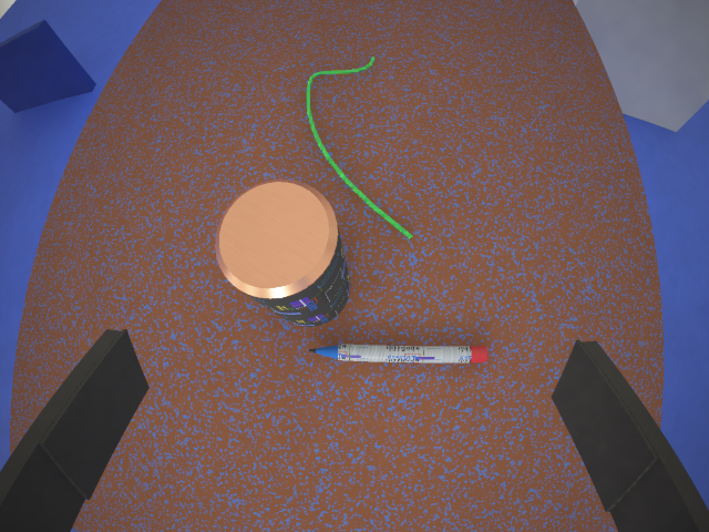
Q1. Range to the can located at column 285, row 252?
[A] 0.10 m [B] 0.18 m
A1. [B]

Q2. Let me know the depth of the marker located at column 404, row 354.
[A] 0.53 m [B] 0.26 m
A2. [B]

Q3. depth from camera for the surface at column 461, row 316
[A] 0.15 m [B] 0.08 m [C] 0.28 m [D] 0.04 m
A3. [C]

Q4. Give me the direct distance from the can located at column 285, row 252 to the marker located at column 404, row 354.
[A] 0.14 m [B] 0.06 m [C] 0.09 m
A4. [A]

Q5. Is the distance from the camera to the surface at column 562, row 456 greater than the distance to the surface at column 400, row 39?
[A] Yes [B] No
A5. [B]

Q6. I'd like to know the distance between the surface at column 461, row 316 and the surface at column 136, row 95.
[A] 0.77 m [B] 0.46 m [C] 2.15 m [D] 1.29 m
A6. [B]

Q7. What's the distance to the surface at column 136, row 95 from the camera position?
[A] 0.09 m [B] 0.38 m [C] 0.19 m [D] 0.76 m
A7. [B]

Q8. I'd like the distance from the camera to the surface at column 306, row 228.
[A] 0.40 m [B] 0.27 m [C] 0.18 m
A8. [C]

